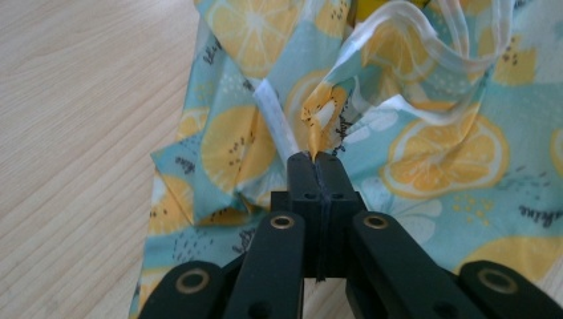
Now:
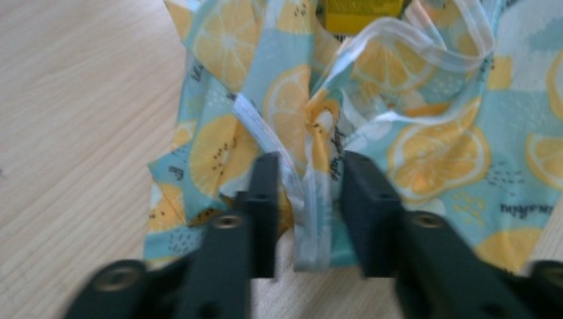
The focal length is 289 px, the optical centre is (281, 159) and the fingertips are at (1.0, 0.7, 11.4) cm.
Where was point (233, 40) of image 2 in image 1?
[260, 21]
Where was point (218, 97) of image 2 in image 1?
[234, 84]
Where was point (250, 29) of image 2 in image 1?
[282, 16]
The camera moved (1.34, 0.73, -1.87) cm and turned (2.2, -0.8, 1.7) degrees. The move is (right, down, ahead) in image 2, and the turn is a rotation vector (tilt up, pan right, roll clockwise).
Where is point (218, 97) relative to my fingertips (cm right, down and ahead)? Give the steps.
Match in image 1: (234, 84)
Lens distortion: small
Without the rotation = (234, 84) rotated by (-2.2, 0.8, -1.7) degrees = (237, 97)
Shift in x = 237 - 218 = 19 px
Pixels from centre = 237 - 281 = -44 px
Depth = (focal length · move right - pixels from centre · move ahead) / shift = (289 · 1.34 - (-44) · (-1.87)) / 19 = (387.26 - 82.28) / 19 = 304.98 / 19 = 16.1 cm
Right of the camera = (x - centre x) · depth / focal length = (218 - 281) · 16.1 / 289 = -3.5 cm
Down from the camera = (y - centre y) · depth / focal length = (97 - 159) · 16.1 / 289 = -3.5 cm
Offset = (right, down, depth) - fingertips = (-3.5, -3.5, 16.1) - (1.0, 0.7, 11.4) = (-4.5, -4.2, 4.7) cm
Between the fingers? no
